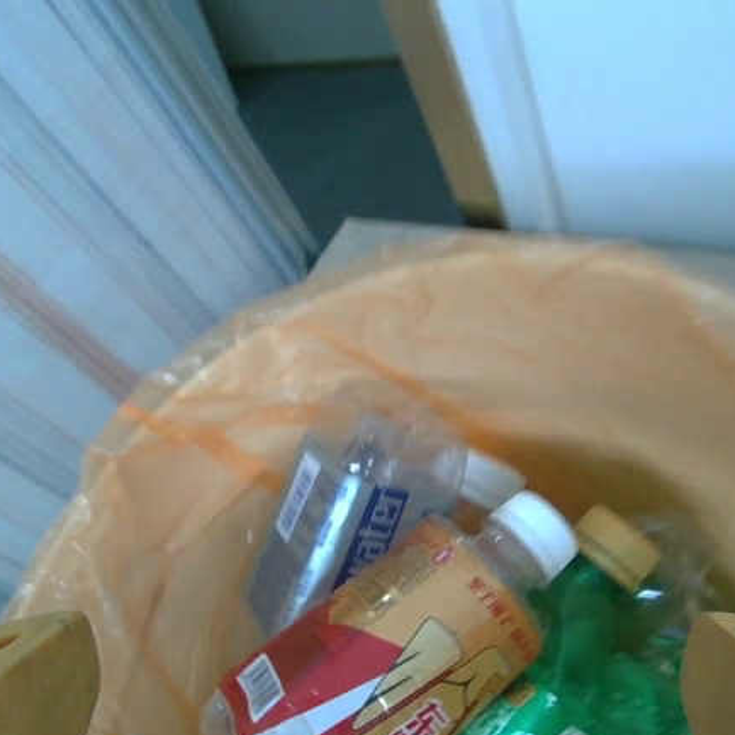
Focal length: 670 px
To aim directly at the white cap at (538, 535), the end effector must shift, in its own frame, down.
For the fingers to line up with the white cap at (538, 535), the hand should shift 5.0 cm to the right.
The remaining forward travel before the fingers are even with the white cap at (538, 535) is 11.5 cm.
